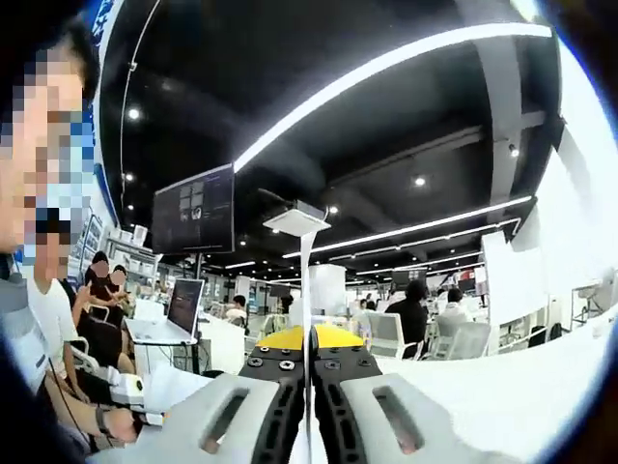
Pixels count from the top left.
Question: Please compare the spot at [180, 150] and the spot at [433, 181] and say which is nearer to the camera.
(1) the spot at [180, 150] (2) the spot at [433, 181]
Answer: (1) the spot at [180, 150]

Question: Please compare the spot at [378, 245] and the spot at [267, 107] and say which is nearer to the camera.
(1) the spot at [267, 107] (2) the spot at [378, 245]
Answer: (1) the spot at [267, 107]

Question: Please compare the spot at [464, 210] and the spot at [244, 250] and say which is nearer to the camera.
(1) the spot at [464, 210] (2) the spot at [244, 250]
Answer: (1) the spot at [464, 210]

Question: What distance separates the spot at [323, 82] from the camera?
(1) 2.59m (2) 6.51m (3) 1.64m (4) 4.11m
Answer: (3) 1.64m

